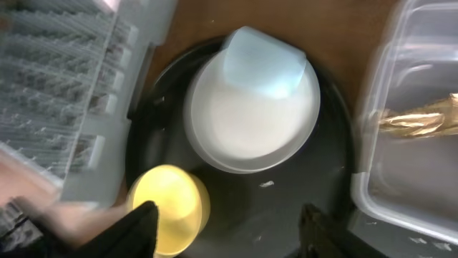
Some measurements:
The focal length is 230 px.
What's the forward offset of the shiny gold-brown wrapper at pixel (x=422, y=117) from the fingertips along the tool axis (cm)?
14.6
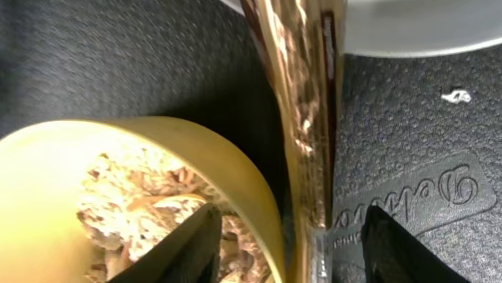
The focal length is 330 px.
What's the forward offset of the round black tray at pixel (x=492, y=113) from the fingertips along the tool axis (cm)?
3.3
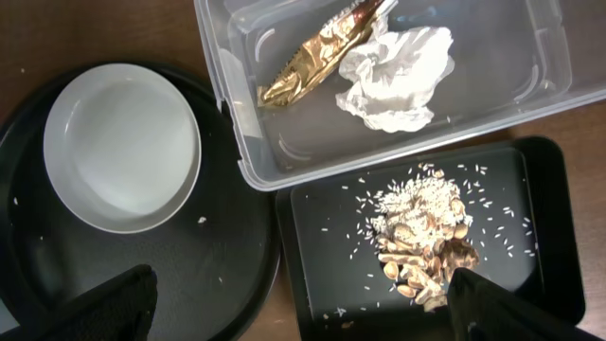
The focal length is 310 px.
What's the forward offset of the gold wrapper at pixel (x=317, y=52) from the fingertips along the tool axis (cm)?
25.8
